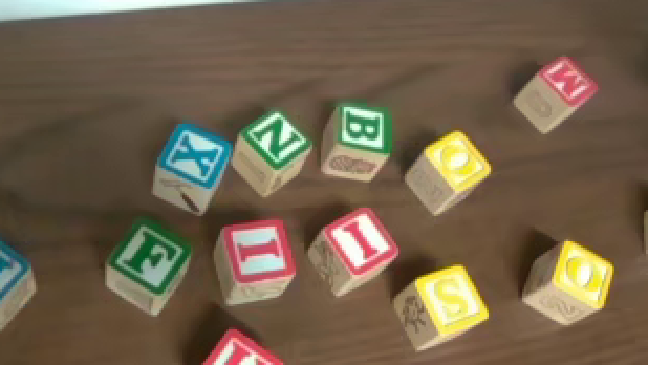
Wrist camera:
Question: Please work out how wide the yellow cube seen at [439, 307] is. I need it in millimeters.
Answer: 39

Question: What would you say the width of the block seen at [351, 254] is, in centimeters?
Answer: 4.0

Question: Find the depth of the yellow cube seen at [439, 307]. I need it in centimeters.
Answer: 33.0

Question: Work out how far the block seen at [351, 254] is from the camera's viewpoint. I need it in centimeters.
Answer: 33.4

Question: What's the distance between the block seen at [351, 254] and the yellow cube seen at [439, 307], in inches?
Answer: 1.9

